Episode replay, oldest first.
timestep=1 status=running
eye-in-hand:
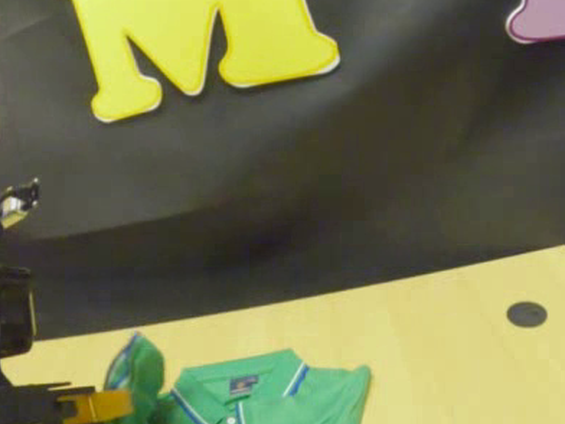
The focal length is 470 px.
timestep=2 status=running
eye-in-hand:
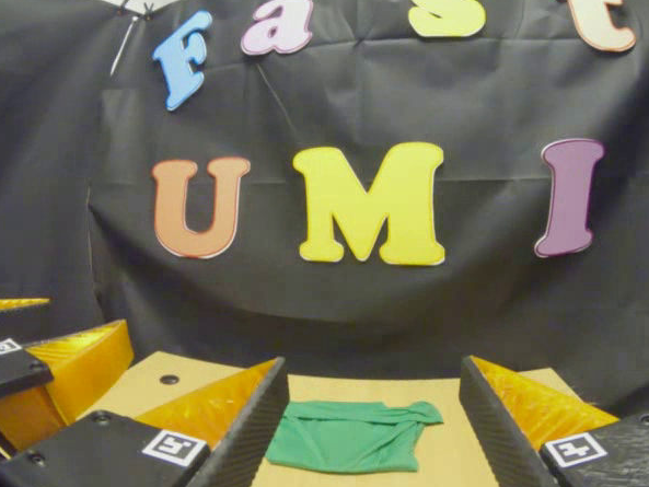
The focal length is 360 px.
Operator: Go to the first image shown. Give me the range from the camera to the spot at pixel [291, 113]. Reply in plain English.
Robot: Approximately 57.8 cm.
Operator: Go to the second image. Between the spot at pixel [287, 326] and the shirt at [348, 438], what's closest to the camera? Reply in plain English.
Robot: It's the shirt at [348, 438].
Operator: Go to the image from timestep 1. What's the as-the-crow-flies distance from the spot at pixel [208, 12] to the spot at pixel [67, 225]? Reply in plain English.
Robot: Roughly 40.9 cm in a straight line.
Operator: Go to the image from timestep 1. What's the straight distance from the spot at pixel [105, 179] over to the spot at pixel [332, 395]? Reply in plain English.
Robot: roughly 45.4 cm
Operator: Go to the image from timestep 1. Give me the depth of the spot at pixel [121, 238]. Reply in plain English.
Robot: I'd estimate 67.8 cm.
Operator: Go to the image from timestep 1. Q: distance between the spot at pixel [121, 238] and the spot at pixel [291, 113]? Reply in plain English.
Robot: 33.1 cm or so.
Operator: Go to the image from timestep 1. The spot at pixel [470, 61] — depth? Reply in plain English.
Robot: Estimated at 52.1 cm.
